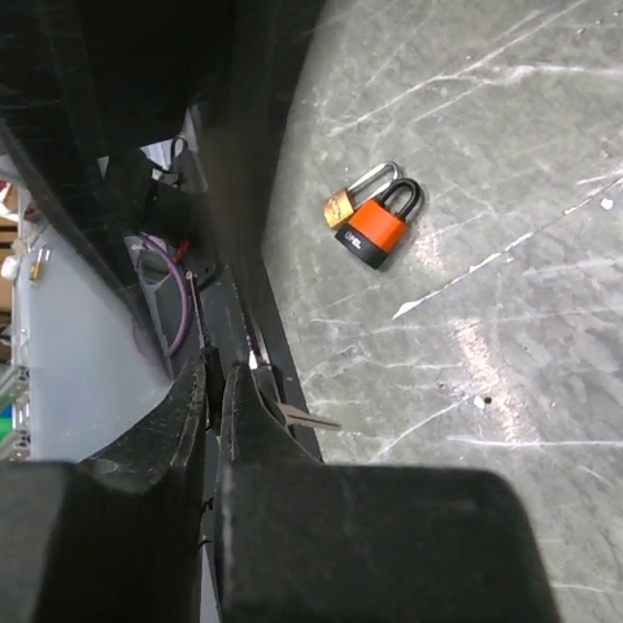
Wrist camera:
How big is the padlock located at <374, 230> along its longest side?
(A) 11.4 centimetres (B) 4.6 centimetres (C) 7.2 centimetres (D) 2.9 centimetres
(C) 7.2 centimetres
